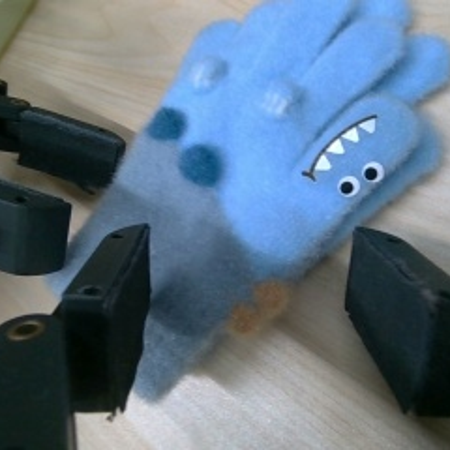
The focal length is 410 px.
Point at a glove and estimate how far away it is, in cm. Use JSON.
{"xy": [282, 179], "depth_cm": 11.8}
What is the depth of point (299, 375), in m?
0.116
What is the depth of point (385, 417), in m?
0.103
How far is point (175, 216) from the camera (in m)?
0.126
